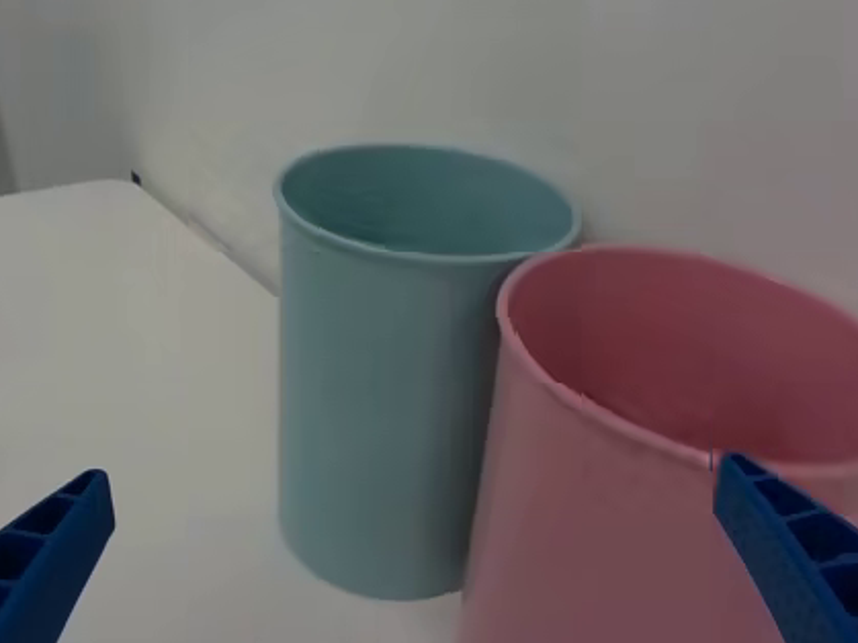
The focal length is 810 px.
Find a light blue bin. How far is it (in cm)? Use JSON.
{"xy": [388, 289], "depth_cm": 36.8}
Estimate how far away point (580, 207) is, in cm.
47.0
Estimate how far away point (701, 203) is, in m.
0.409
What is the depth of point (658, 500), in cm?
26.3
